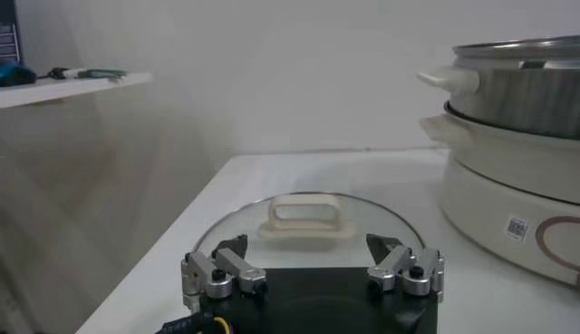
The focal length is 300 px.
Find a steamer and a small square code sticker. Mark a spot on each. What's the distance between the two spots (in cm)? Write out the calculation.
Steamer: at (507, 194), depth ≈ 29.2 cm
Small square code sticker: at (517, 227), depth ≈ 28.9 cm
Gap in the image plane ≈ 3.3 cm
Depth gap = 29.2 - 28.9 = 0.3 cm
Distance = sqrt(gap in the image plane^2 + depth gap^2) = sqrt(3.3^2 + 0.3^2) = 3.3 cm
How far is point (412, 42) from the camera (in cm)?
59.1
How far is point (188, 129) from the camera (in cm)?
71.3
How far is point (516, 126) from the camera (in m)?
0.271
